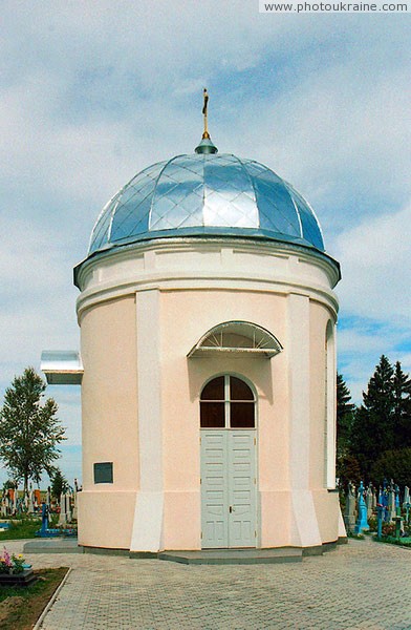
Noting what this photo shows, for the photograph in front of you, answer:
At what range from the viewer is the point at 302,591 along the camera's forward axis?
9633mm

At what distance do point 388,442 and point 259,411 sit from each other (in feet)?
126

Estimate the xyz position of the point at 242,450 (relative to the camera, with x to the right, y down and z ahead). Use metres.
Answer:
(0.71, 2.58, 14.12)

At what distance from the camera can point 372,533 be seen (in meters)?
19.2

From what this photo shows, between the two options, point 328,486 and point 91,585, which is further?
point 328,486

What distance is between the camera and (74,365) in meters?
16.3

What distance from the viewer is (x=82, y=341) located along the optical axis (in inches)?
637

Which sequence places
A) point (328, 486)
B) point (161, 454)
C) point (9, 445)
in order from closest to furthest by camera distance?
point (161, 454) < point (328, 486) < point (9, 445)

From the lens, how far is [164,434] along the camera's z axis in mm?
13867

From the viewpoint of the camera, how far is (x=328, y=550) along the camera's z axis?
14.6 m

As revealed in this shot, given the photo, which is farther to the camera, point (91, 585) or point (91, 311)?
point (91, 311)

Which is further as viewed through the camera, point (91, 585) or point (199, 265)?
point (199, 265)

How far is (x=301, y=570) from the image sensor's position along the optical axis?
11.6 metres

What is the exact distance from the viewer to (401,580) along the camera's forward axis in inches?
426

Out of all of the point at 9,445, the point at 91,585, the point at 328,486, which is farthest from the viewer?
the point at 9,445

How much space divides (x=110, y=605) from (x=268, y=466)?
5696 mm

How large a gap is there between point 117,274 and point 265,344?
11.2 feet

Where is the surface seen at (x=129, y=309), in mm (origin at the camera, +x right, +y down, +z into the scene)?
(-1507, -114, 14711)

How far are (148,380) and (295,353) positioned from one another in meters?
2.94

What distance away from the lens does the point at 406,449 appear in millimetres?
43938

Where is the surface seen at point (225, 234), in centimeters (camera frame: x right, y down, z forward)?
(40, -155, 1437)

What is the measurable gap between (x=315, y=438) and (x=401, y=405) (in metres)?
41.0

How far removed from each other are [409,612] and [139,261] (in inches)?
335
